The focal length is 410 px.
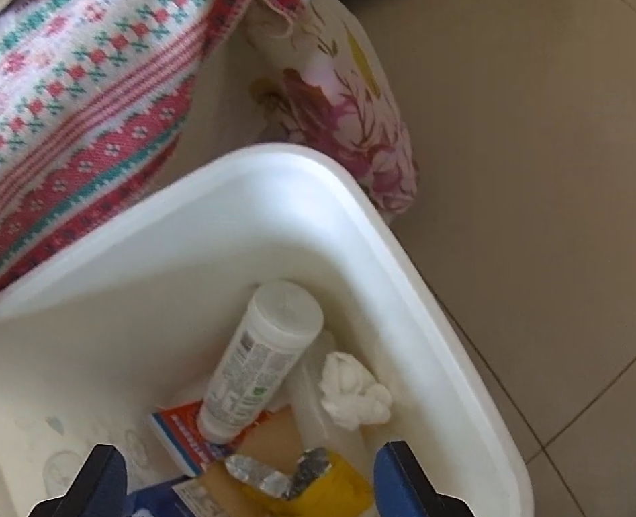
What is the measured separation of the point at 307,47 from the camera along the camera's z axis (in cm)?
25.1

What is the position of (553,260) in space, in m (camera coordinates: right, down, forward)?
(0.246, -0.004, 0.446)

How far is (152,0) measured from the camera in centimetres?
18.2

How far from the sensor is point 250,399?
0.329 m

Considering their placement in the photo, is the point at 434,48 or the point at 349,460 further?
the point at 434,48

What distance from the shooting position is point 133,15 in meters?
0.179

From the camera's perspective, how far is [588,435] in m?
0.390

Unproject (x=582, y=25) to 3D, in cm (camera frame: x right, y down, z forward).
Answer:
(41.8, -36.6, 57.9)

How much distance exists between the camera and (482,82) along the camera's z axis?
52.8 cm

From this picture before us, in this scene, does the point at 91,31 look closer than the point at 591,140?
Yes

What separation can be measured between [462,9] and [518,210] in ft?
1.034

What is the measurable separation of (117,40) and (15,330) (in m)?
0.156

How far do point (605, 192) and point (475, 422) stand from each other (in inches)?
17.00

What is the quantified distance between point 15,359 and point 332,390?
0.210 metres

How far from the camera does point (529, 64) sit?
21.39 inches

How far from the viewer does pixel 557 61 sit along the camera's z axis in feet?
1.798

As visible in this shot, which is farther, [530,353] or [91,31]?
[530,353]

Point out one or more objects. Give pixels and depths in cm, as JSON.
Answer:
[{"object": "tiled floor", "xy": [587, 167], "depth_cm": 48.8}, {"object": "white bin", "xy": [385, 241], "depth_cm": 20.7}]
